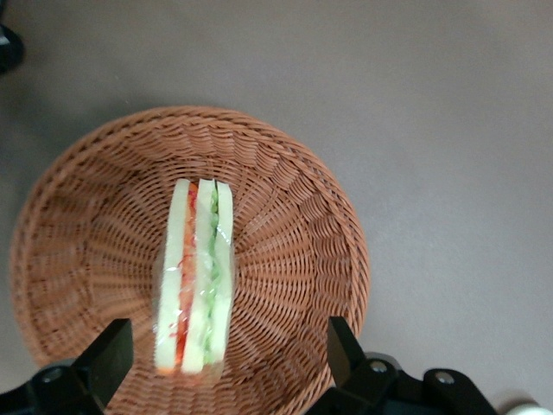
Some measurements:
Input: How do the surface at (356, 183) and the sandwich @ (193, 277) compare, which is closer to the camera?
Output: sandwich @ (193, 277)
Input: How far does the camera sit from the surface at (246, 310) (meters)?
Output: 0.321
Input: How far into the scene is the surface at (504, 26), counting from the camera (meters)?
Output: 0.316
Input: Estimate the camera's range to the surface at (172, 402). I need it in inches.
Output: 12.2
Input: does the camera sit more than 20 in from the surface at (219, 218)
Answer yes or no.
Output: No
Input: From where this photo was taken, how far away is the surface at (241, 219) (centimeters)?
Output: 30.9
